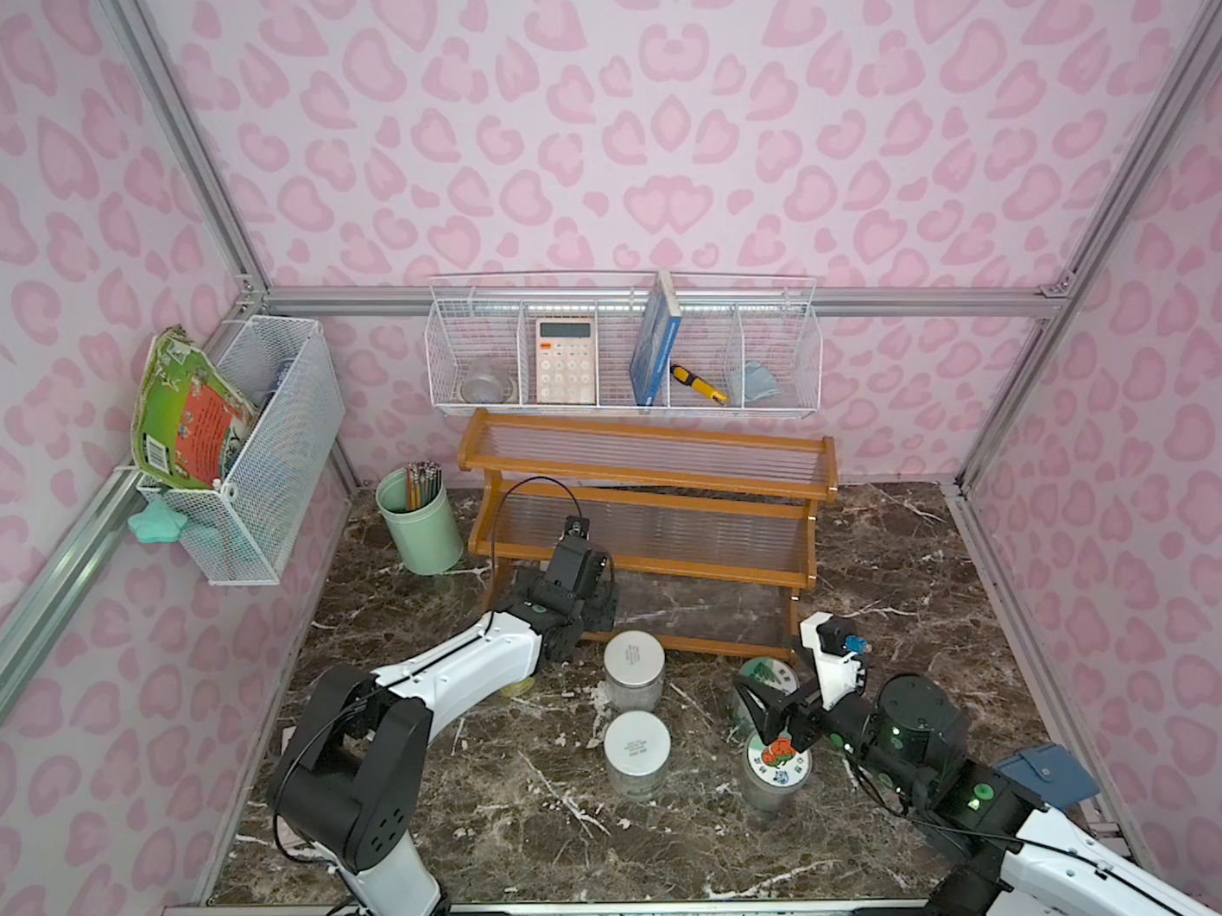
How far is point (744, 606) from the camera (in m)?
1.06
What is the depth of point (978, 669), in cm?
97.9
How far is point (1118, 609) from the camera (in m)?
0.92
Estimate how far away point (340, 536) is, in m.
1.20
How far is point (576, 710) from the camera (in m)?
0.94
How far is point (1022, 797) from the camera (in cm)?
56.2
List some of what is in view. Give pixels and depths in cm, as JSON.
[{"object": "tall white-lid seed jar", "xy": [635, 660], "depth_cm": 88.1}, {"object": "yellow black utility knife", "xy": [680, 372], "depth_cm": 100.0}, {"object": "mint green pencil cup", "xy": [429, 541], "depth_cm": 104.8}, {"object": "grey blue cloth", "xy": [759, 383], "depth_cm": 102.5}, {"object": "clear tape roll", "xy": [481, 388], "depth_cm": 98.0}, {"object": "blue book", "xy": [657, 340], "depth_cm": 88.8}]
